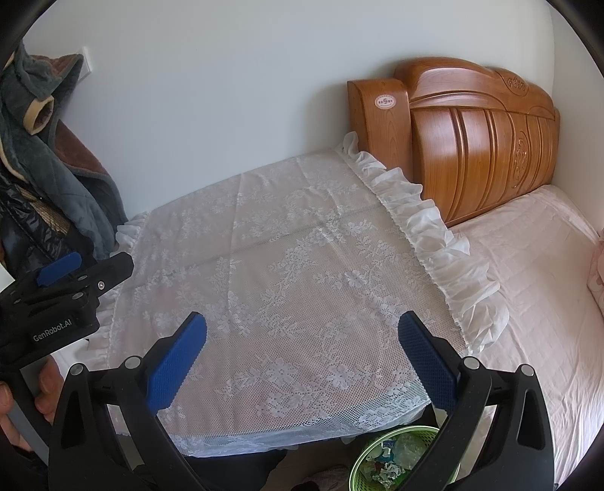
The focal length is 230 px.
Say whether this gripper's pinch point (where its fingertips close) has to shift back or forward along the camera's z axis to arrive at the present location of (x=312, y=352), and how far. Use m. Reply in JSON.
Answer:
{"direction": "forward", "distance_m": 0.139}

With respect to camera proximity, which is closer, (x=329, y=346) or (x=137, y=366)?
(x=137, y=366)

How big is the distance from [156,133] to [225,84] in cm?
21.8

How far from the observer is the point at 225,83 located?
43.2 centimetres

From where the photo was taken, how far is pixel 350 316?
0.955ft

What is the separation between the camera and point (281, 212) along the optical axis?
446 mm

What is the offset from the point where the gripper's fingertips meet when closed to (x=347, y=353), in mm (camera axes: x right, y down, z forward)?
(55, 91, 130)

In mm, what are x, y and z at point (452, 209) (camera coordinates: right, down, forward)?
(506, -131, 653)

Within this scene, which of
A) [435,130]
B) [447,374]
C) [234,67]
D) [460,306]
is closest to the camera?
[447,374]

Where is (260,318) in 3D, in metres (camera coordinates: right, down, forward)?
(-0.057, 0.098, 0.311)

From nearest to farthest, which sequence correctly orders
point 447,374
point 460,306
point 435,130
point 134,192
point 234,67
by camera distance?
point 447,374 → point 460,306 → point 234,67 → point 435,130 → point 134,192

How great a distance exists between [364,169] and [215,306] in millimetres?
407

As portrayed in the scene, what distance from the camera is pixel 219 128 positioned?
1.663ft

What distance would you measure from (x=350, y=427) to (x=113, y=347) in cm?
42.1

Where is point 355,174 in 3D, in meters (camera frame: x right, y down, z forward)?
(0.121, -0.164, 0.490)

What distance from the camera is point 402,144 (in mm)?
517

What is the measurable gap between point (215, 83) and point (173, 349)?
57.9 cm

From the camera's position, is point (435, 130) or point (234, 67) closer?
point (234, 67)

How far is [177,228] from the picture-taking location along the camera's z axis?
48.8 centimetres

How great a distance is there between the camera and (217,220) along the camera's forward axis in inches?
18.62

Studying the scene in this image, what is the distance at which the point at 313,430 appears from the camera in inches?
8.56

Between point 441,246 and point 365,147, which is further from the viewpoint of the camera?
point 365,147

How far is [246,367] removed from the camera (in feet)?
0.875

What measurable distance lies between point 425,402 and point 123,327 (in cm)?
51.2

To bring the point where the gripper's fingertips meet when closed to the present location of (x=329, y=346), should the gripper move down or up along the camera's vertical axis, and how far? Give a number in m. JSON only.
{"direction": "down", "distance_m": 0.084}

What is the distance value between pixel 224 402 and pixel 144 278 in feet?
1.008

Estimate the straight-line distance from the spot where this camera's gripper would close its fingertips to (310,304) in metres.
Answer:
0.189
